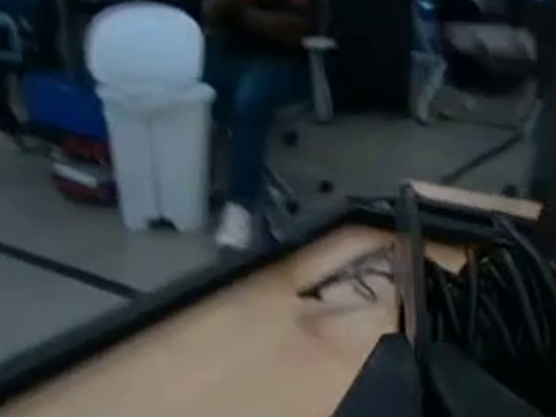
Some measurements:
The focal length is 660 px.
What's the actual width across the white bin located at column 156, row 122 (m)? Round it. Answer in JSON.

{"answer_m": 0.40}

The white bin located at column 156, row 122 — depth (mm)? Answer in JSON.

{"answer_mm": 2616}

